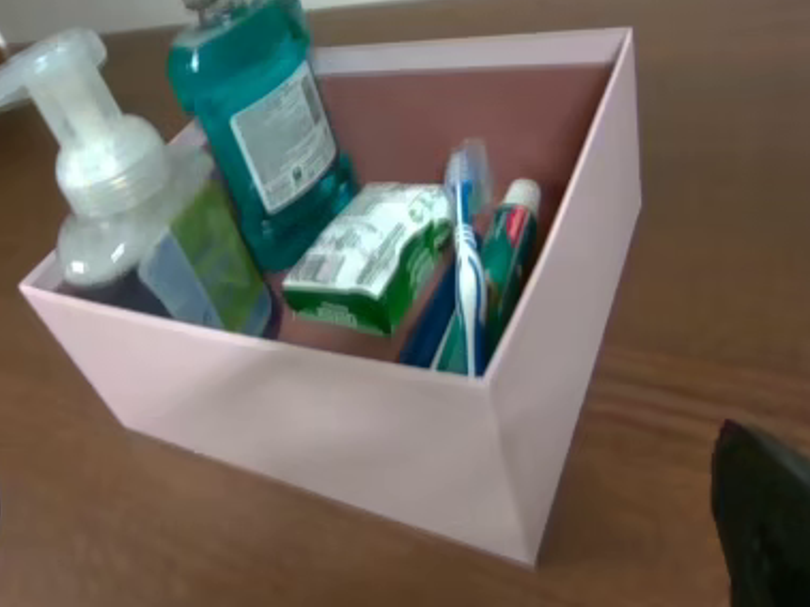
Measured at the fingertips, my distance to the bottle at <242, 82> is 9.8 in.
